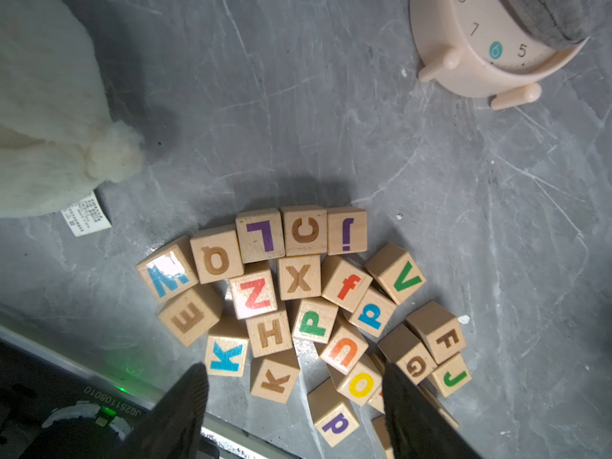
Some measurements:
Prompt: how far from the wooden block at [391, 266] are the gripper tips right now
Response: Around 120 mm, I'd say.

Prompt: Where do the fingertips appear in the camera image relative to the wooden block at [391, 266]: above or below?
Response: The fingertips appear below the wooden block at [391, 266] in the camera image.

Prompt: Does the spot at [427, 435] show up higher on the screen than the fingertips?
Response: No.

